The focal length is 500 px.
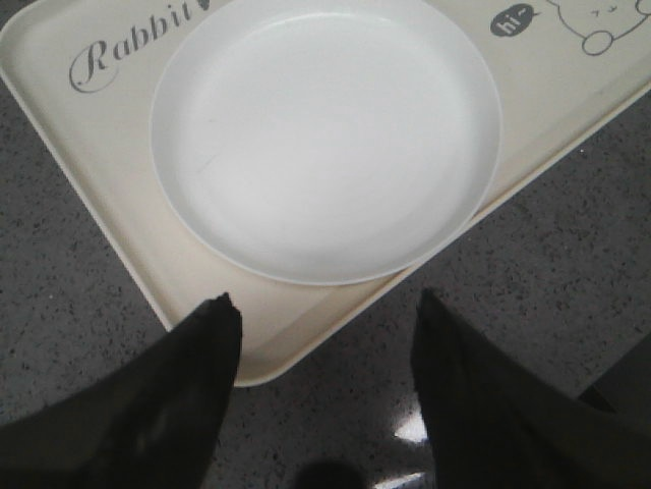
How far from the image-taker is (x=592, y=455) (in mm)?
63

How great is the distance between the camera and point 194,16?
0.309m

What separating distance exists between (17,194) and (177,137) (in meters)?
0.092

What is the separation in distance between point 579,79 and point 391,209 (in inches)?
5.29

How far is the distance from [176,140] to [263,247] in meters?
0.077

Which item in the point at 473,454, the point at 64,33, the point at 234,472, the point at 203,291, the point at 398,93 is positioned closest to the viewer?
the point at 473,454

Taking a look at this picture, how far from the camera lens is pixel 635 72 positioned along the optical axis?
11.28 inches

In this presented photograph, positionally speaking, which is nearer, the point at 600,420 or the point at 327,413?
the point at 600,420

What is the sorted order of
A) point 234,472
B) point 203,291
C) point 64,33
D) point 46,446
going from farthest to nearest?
point 64,33, point 203,291, point 234,472, point 46,446

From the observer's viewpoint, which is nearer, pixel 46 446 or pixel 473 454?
pixel 46 446

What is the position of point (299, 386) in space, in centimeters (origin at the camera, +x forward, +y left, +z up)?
(23.6, 1.3, -7.7)

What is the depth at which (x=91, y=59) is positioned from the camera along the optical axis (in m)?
0.301

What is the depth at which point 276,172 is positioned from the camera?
27.2 centimetres

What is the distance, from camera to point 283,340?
242 millimetres

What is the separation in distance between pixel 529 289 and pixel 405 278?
0.199ft

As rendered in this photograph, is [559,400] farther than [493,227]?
No

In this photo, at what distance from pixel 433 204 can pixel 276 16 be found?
0.483 ft

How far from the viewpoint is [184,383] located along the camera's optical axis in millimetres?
89

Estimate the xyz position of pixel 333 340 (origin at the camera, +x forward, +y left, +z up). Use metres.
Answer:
(0.243, -0.003, -0.058)

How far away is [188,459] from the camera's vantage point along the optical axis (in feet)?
0.297

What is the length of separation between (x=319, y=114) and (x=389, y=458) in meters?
0.179

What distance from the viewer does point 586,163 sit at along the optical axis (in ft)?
0.887

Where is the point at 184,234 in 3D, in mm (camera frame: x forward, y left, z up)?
(262, 74, -7)
